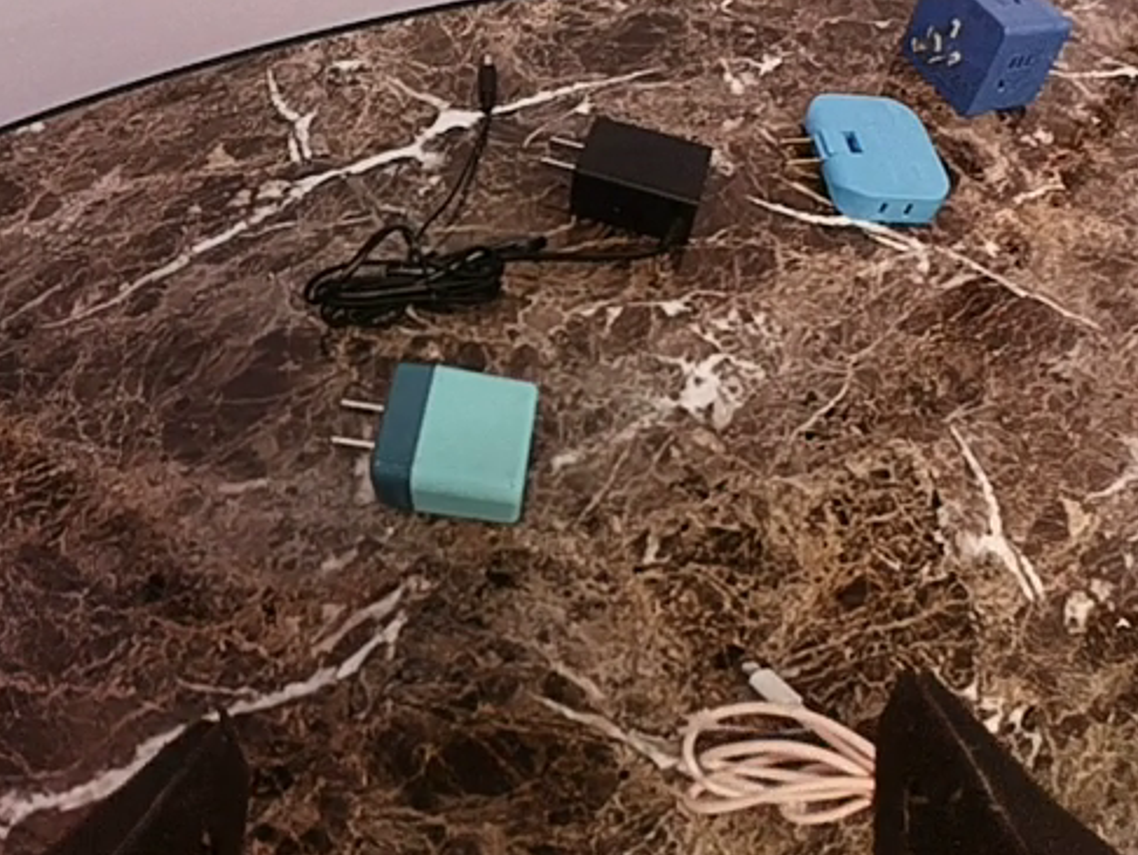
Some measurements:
Should I advise someone starting from the teal two-prong plug near 455,441 to search to the left in the image for the light blue plug near 876,155?
No

Sliding the light blue plug near 876,155 straight sideways in the image until it meets the teal two-prong plug near 455,441, which direction would it travel: right or left?
Left

A mislabeled point sits on the dark blue cube adapter near 986,33 although it was supposed to mark the black adapter near 638,179. Is the mistake an offset to the right or left?
Right

Pulling the dark blue cube adapter near 986,33 toward the side edge of the photo it's farthest from: left or right?
Left

If someone viewed this photo upside down, would the black adapter near 638,179 look lower than the teal two-prong plug near 455,441 to them?
Yes

